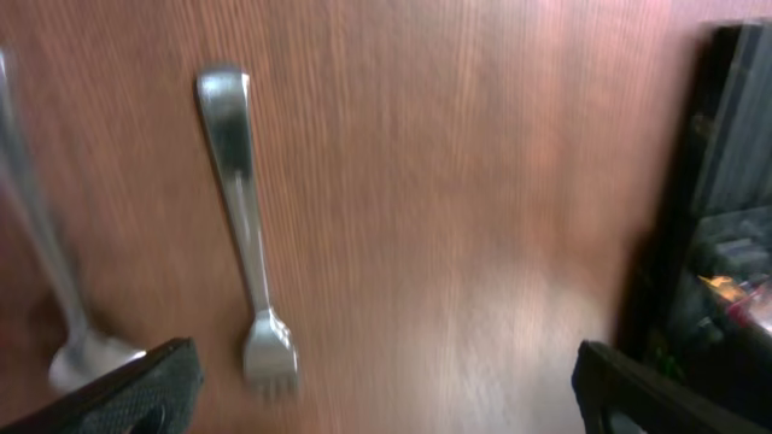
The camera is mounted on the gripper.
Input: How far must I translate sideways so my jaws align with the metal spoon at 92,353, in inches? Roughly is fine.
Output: I'd say 6in left.
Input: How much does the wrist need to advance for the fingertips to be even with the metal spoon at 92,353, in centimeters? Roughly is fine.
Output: 8cm ahead.
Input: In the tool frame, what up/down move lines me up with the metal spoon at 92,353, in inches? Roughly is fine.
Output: You'd move 3in down.
